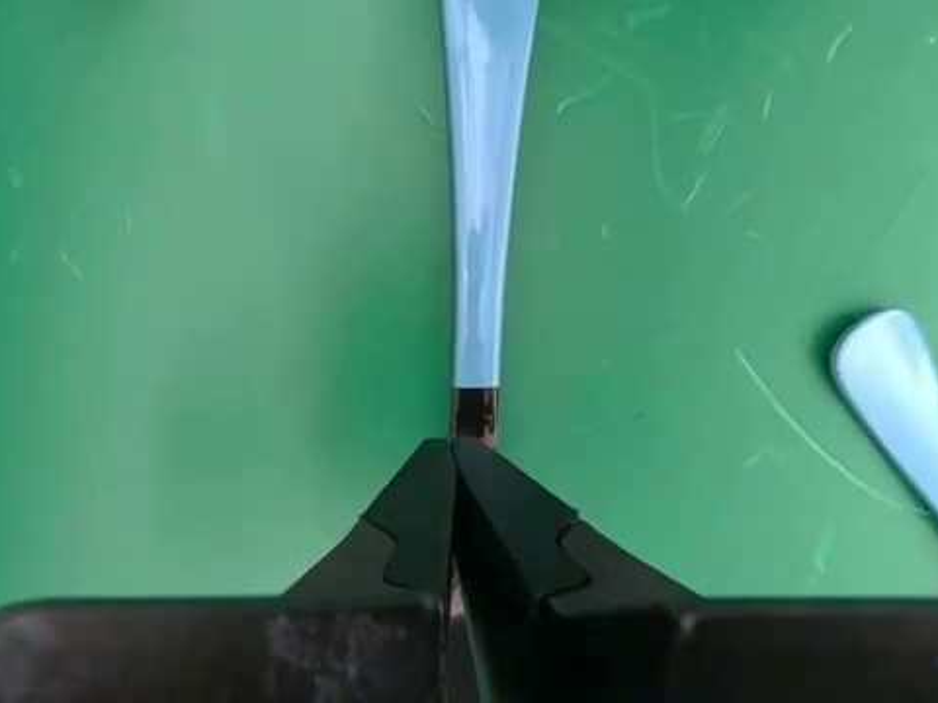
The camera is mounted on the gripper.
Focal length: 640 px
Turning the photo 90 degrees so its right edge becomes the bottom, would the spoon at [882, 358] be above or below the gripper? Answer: below
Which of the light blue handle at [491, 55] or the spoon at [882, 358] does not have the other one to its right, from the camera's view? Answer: the spoon
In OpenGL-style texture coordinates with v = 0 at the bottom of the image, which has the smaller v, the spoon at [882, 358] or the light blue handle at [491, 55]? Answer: the spoon
